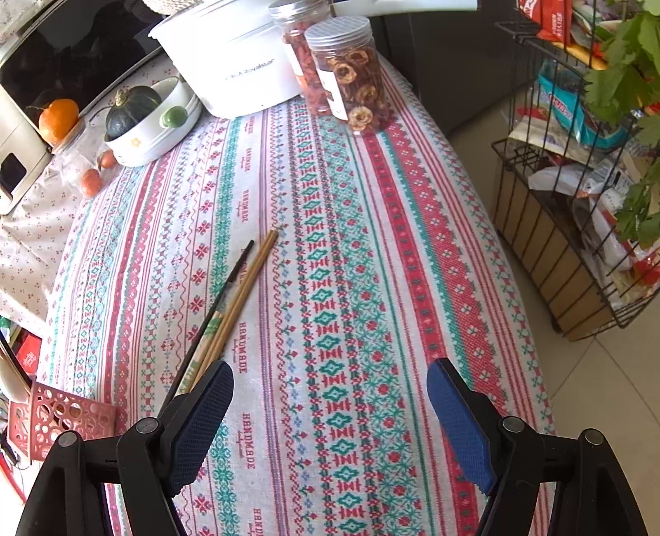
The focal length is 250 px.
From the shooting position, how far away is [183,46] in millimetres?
251

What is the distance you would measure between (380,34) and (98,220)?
594 mm

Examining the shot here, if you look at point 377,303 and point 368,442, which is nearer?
point 368,442

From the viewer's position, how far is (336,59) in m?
0.22

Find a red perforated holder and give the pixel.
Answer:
(62,417)

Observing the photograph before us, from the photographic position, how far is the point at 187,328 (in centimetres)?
24.5

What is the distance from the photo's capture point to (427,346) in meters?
0.18

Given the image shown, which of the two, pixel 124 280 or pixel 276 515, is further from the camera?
pixel 124 280

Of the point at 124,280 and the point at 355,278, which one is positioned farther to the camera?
the point at 124,280

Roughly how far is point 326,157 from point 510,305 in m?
0.22

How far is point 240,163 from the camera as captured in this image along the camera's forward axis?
0.33m

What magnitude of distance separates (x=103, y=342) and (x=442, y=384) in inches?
13.53

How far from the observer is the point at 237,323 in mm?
235

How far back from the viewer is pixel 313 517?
151 mm

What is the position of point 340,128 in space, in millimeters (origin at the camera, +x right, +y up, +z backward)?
(11, 167, -311)

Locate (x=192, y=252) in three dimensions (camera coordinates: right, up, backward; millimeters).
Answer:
(-141, 26, -285)

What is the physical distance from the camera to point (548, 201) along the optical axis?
1.035 feet

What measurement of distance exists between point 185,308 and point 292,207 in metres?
0.14
